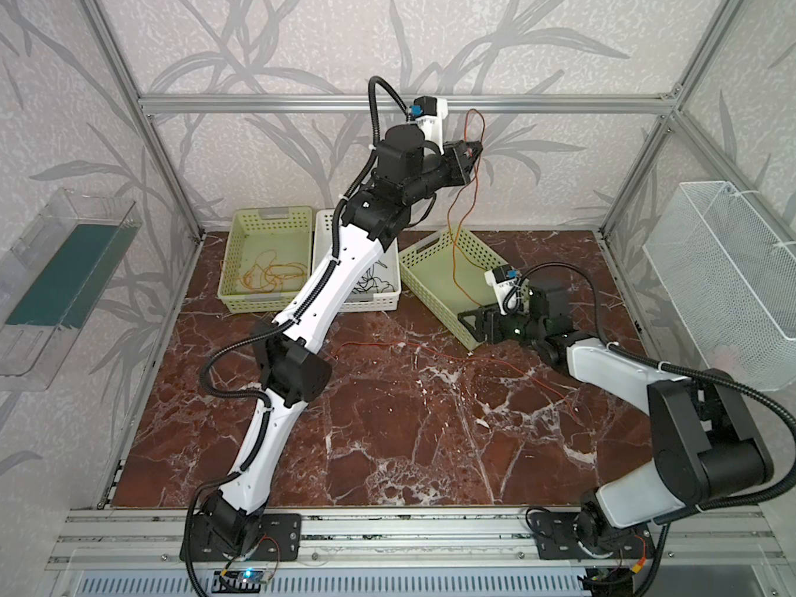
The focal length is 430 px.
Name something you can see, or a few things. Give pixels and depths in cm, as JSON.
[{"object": "white wire mesh basket", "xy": [765, 321], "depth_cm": 62.5}, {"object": "aluminium base rail", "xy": [680, 538], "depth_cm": 76.3}]
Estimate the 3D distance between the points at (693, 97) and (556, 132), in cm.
27.8
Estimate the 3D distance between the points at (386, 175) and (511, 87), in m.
0.522
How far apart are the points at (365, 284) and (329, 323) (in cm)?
50.0
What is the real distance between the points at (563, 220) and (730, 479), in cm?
91.6
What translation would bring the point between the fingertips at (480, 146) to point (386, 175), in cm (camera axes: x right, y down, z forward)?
-16.5, 7.9, -13.6
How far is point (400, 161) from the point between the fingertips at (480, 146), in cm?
22.8
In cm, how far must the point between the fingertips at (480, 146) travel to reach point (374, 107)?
24.4
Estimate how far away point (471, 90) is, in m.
0.972
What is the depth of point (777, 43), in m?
0.750
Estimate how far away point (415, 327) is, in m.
1.036
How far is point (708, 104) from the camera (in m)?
0.905
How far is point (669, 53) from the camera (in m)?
0.906
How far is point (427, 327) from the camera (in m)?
1.035
